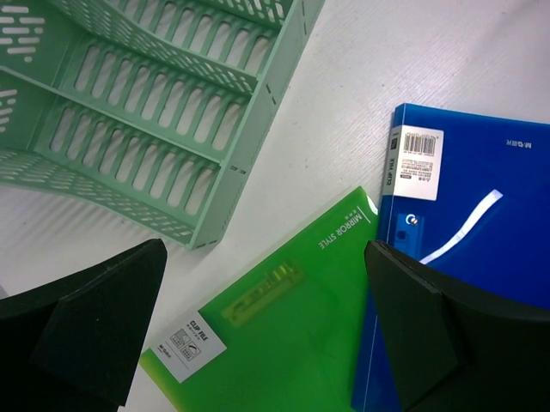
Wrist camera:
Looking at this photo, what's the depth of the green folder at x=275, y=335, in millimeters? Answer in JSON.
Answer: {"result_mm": 358}
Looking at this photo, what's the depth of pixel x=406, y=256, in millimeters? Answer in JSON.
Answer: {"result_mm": 120}
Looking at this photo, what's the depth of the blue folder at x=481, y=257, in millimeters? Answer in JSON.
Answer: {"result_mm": 322}
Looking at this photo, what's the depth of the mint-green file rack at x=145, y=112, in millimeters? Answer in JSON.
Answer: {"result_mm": 385}
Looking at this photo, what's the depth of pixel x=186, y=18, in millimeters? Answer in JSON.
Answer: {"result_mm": 378}
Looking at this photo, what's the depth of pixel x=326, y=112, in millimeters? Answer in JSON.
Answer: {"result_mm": 359}
